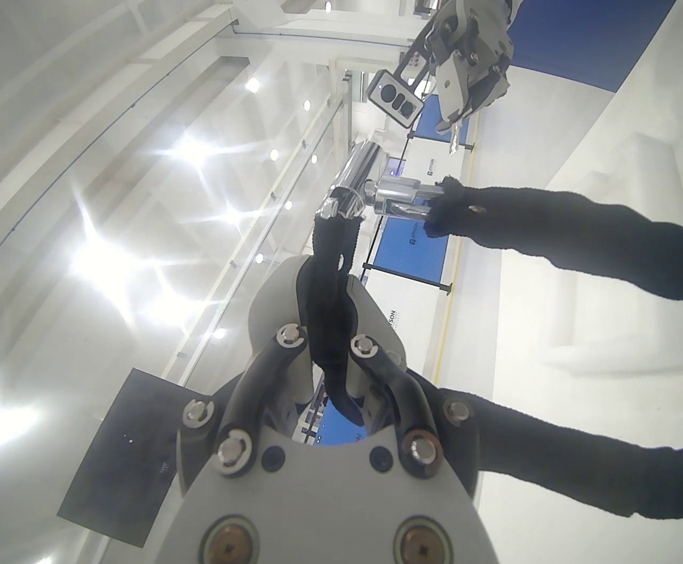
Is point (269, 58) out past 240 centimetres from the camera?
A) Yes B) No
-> A
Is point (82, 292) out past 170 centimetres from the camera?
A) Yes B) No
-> A
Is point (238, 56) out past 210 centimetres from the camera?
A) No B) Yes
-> B
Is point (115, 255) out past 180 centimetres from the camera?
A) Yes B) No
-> A
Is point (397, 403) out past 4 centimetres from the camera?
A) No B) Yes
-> B
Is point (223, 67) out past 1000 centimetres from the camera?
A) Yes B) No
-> B
